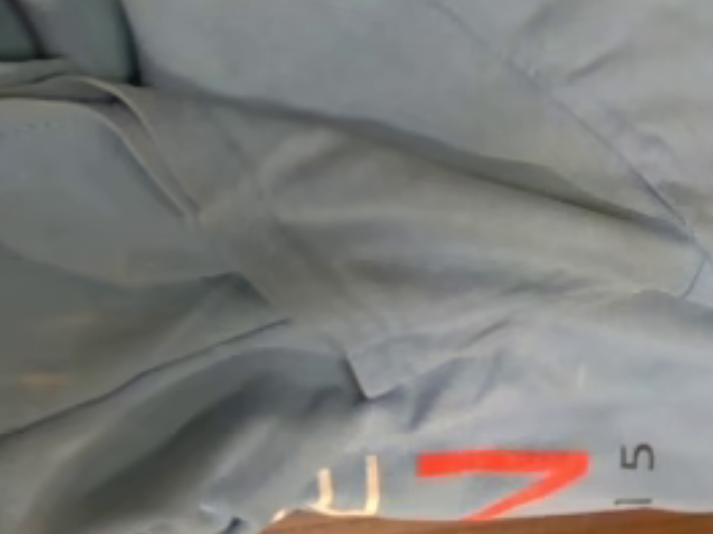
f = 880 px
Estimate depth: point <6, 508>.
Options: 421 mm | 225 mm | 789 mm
225 mm
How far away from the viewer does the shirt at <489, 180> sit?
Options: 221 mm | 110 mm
221 mm
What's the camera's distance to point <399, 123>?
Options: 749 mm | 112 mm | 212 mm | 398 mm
212 mm
